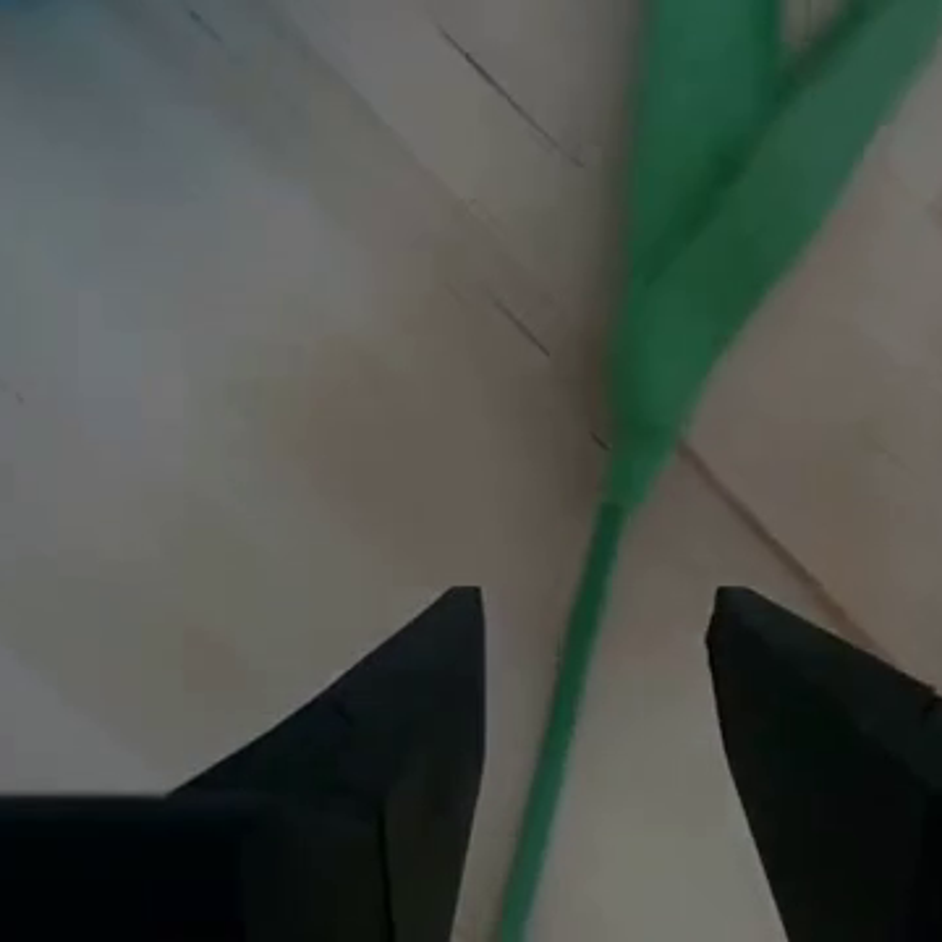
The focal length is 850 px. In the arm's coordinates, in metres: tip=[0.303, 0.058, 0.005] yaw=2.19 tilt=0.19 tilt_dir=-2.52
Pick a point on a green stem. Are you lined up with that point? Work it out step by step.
Green stem: pixel (584, 629)
Where the gripper would land: (601, 589)
Error right in the image ~ -0.003 m
Error up in the image ~ -0.005 m
Image right, in the arm's axes = (cos(yaw), sin(yaw)) = (cos(2.19), sin(2.19)) = (-0.580, 0.814)
Image up, in the arm's axes = (-sin(yaw), cos(yaw)) = (-0.814, -0.580)
Move = error right * image right + error up * image up = -0.003 * (-0.580, 0.814) + (-0.005) * (-0.814, -0.580) = (0.006, 0.000) m
Target = tip + move = (0.303, 0.058) + (0.006, 0.000) = (0.309, 0.058) m
Length of the move = sqrt(0.006**2 + 0.000**2) = 0.006 m
Lined up (within 0.02 m)? 0.006 < 0.02, so yes
